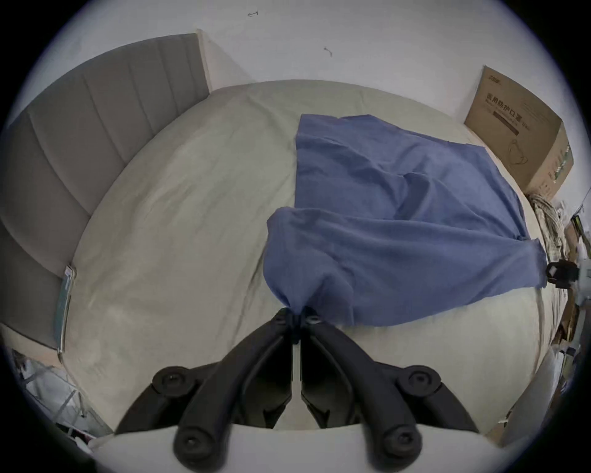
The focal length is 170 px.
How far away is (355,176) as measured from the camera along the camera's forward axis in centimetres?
20.7

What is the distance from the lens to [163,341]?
0.115 m

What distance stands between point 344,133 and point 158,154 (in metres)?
0.399

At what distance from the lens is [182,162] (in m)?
0.250

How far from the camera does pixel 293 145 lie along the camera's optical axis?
0.838 ft

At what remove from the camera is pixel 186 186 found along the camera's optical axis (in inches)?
8.47

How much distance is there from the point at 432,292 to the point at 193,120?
629 millimetres

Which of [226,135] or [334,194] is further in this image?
[226,135]

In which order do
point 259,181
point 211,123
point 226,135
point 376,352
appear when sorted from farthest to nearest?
1. point 211,123
2. point 226,135
3. point 259,181
4. point 376,352

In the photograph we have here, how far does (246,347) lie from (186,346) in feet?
0.336

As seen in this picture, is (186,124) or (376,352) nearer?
(376,352)

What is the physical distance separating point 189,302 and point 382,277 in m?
0.180

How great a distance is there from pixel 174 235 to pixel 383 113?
56.0 centimetres

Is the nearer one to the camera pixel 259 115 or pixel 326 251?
pixel 326 251

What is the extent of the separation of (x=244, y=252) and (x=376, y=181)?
176 mm

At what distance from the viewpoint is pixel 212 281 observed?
0.147m

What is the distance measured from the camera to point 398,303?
0.438ft

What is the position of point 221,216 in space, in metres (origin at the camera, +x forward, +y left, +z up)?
(0.185, 0.083, 0.023)

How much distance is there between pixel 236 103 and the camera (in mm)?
416

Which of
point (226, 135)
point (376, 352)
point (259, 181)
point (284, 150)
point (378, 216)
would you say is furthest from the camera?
point (226, 135)

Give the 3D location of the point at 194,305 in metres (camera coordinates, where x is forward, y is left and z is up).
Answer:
(0.136, 0.092, -0.062)

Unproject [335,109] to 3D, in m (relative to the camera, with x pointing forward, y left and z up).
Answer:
(0.361, -0.101, 0.326)

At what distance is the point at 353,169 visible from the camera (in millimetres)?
208
